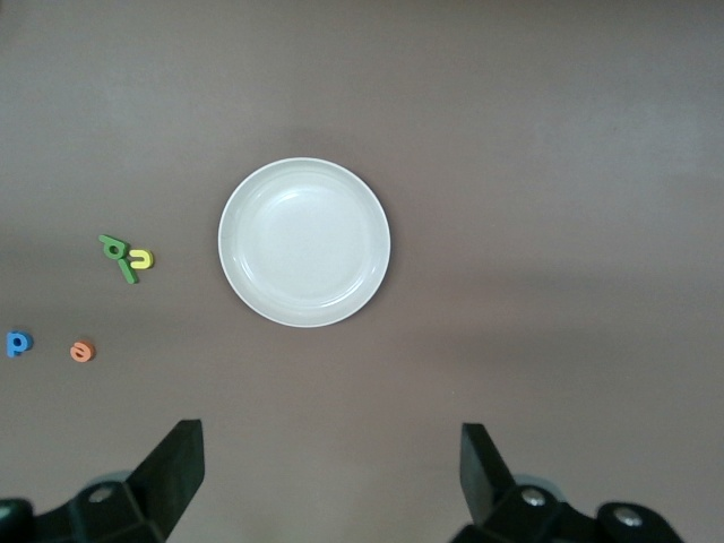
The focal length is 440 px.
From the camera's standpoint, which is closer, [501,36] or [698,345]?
[501,36]

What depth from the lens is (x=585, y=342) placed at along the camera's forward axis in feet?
1.822

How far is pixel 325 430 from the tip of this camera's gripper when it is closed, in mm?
446

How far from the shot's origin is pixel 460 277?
0.539 meters

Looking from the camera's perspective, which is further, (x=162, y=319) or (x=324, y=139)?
(x=162, y=319)

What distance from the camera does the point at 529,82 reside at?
0.493 metres

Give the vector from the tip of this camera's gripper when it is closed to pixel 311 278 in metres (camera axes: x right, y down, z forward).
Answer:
(-0.054, -0.053, 0.372)

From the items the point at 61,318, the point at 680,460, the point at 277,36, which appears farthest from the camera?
the point at 680,460

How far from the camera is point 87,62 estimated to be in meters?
0.488

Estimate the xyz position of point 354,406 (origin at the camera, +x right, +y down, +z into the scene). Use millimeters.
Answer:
(-13, 175, 575)

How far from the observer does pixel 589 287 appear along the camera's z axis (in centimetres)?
54.2

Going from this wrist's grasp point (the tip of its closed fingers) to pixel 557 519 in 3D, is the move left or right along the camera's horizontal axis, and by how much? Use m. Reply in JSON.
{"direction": "right", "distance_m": 0.054}

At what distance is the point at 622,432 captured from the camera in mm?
580

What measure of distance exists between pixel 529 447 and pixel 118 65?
69.3 centimetres

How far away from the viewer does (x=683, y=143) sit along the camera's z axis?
507mm

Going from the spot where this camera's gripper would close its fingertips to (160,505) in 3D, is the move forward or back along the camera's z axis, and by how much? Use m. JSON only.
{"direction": "back", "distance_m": 0.046}

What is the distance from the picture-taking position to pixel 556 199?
0.520 metres

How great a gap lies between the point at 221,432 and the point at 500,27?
60.4cm

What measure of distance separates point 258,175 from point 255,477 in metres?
0.407

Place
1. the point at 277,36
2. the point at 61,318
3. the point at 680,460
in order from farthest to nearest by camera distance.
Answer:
the point at 680,460, the point at 61,318, the point at 277,36

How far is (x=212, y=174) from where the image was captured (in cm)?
51.4

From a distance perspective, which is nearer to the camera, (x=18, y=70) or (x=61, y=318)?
(x=18, y=70)

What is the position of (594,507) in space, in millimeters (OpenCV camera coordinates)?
(317, 323, 598)

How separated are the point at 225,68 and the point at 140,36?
9.9 cm

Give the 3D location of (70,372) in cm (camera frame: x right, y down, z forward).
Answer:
(-38.5, 13.0, 56.7)

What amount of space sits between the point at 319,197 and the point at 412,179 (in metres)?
0.111

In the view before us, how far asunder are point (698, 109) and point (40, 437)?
0.924m
